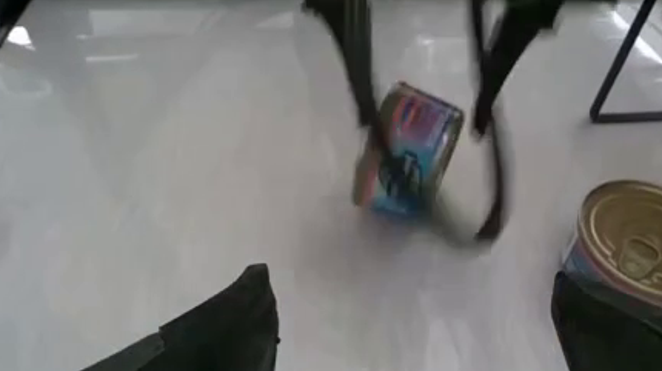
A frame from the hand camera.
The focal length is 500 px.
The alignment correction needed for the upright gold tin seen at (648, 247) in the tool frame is 14 cm right and 6 cm down.
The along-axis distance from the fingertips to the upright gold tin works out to 16 cm.
